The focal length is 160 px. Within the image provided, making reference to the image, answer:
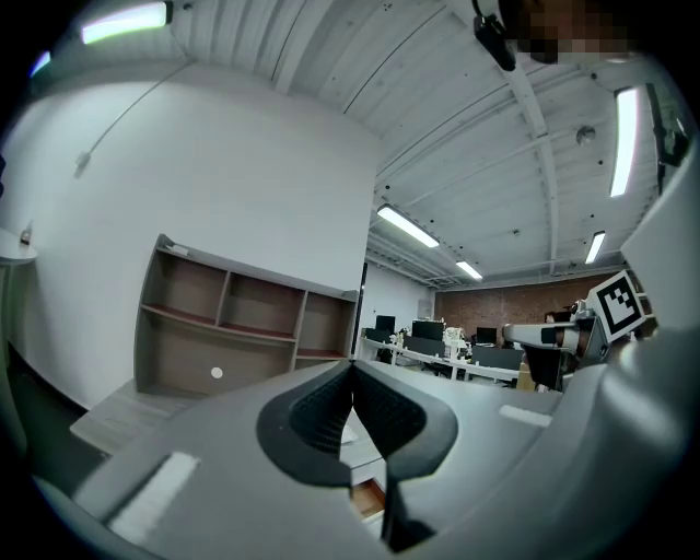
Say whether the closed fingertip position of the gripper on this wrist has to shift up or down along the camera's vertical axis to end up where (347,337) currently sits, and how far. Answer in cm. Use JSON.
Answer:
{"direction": "down", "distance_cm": 22.4}

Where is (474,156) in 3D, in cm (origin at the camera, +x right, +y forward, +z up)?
(129.7, 123.9, 127.8)

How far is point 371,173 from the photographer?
114.9cm

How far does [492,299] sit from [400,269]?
2.943 metres

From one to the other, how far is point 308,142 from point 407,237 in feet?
8.906

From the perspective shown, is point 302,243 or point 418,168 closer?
point 302,243

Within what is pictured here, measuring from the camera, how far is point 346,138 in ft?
3.502

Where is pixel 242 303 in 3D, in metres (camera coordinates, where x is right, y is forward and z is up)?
(-0.460, 0.628, -0.105)

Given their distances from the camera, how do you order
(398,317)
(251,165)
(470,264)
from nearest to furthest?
1. (251,165)
2. (470,264)
3. (398,317)

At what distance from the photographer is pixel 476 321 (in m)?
4.206

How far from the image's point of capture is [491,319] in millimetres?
3814

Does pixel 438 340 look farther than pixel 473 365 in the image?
Yes

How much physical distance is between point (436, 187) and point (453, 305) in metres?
4.494

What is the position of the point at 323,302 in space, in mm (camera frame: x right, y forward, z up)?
(-135, 823, -120)

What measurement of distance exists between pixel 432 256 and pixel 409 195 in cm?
215.9

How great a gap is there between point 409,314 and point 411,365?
7.740 ft

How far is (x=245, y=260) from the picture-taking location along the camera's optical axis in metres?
0.657

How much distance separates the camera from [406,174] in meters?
1.742

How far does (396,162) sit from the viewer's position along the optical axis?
160.4 cm

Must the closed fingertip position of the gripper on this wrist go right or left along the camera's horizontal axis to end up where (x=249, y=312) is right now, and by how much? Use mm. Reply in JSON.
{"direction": "left", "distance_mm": 438}

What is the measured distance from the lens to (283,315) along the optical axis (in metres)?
0.712

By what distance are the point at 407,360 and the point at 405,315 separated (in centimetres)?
224.6

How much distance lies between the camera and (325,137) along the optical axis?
3.165ft

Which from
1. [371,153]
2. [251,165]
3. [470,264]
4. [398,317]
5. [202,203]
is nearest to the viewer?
[202,203]

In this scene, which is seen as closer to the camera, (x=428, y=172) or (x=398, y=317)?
(x=428, y=172)

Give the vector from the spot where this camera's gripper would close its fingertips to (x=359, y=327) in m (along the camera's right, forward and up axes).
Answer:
(0.229, 3.951, -1.180)

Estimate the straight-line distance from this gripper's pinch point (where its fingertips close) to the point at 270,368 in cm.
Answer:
72.9
